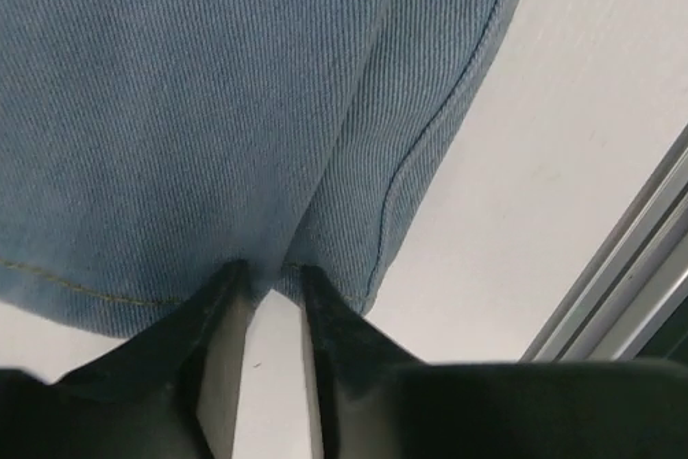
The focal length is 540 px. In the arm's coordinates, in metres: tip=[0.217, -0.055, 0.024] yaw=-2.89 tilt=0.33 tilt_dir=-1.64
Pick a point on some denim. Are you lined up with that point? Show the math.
Denim: at (129, 84)
Going straight down, the gripper lands at: (271, 267)
Offset right in the picture ≈ -0.031 m
Offset up in the picture ≈ 0.052 m
Picture right, in the arm's axes = (cos(yaw), sin(yaw)) = (cos(-2.89), sin(-2.89)) = (-0.969, -0.249)
Picture up, in the arm's axes = (-sin(yaw), cos(yaw)) = (0.249, -0.969)
Move = offset right × picture right + offset up × picture up = -0.031 × (-0.969, -0.249) + 0.052 × (0.249, -0.969) = (0.043, -0.043) m
Goal = tip + move = (0.217, -0.055) + (0.043, -0.043) = (0.260, -0.098) m
Length of the move = √(0.043² + (-0.043)²) = 0.061 m
Lined up (within 0.02 m)? 0.061 ≥ 0.02, so no
